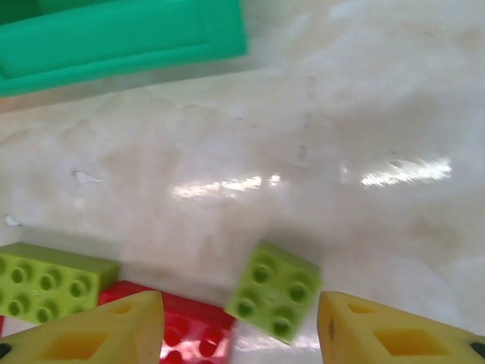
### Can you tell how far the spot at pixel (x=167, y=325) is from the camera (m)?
0.154

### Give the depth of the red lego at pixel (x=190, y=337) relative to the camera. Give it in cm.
15.3

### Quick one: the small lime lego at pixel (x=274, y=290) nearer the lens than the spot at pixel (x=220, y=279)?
Yes.

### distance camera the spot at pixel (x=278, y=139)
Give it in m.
0.161

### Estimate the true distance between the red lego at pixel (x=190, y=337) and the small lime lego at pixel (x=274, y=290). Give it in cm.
4.4

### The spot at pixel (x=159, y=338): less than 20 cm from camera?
Yes.

